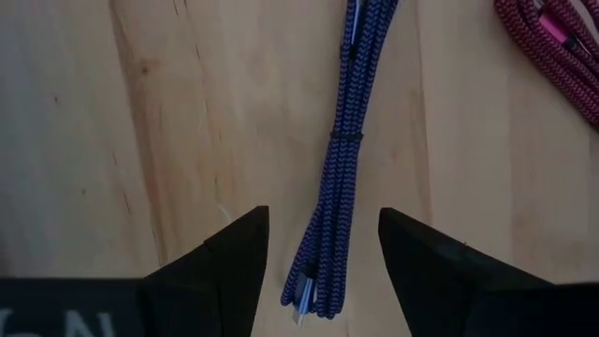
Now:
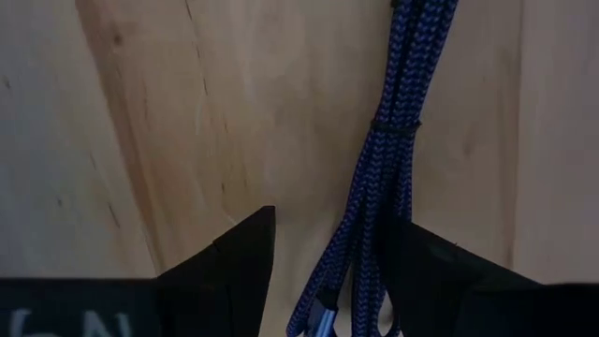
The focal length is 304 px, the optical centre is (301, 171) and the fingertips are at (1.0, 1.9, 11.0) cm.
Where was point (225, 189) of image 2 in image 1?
[217, 182]
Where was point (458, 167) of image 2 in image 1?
[388, 166]
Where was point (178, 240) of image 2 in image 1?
[178, 225]
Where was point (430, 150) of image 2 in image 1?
[368, 155]
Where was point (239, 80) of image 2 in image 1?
[231, 103]
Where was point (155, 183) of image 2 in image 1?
[164, 180]
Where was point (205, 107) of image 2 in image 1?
[205, 120]
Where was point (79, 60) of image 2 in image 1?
[116, 84]
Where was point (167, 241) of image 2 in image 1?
[169, 226]
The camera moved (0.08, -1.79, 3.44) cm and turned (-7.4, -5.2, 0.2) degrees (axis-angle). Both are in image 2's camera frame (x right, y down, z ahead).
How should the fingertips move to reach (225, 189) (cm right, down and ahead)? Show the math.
In image 1: (217, 182)
Lens distortion: small
Without the rotation = (217, 182) rotated by (7.4, 5.2, -0.2) degrees = (246, 143)
Disparity in y = 143 - 189 = -46 px
Pixels from centre = 143 - 171 = -28 px
Depth = (focal length · move down - pixels from centre · move ahead) / disparity = (304 · (-1.79) - (-28) · 3.44) / (-46) = (-544.16 - (-96.32)) / (-46) = -447.84 / (-46) = 9.7 cm
Right of the camera = (x - centre x) · depth / focal length = (225 - 301) · 9.7 / 304 = -2.4 cm
Down from the camera = (y - centre y) · depth / focal length = (189 - 171) · 9.7 / 304 = 0.6 cm
From the fingertips = (right, down, depth) - fingertips = (-2.4, 0.6, 9.7) - (1.0, 1.9, 11.0) = (-3.4, -1.3, -1.3) cm
Between the fingers? maybe
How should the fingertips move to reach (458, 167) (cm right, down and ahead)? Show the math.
In image 1: (388, 166)
Lens distortion: small
Without the rotation = (388, 166) rotated by (7.4, 5.2, -0.2) degrees = (420, 125)
Disparity in y = 125 - 167 = -42 px
Pixels from centre = 125 - 171 = -46 px
Depth = (focal length · move down - pixels from centre · move ahead) / disparity = (304 · (-1.79) - (-46) · 3.44) / (-42) = (-544.16 - (-158.24)) / (-42) = -385.92 / (-42) = 9.2 cm
Right of the camera = (x - centre x) · depth / focal length = (458 - 301) · 9.2 / 304 = 4.8 cm
Down from the camera = (y - centre y) · depth / focal length = (167 - 171) · 9.2 / 304 = -0.1 cm
From the fingertips = (right, down, depth) - fingertips = (4.8, -0.1, 9.2) - (1.0, 1.9, 11.0) = (3.8, -2.0, -1.8) cm
Between the fingers? no
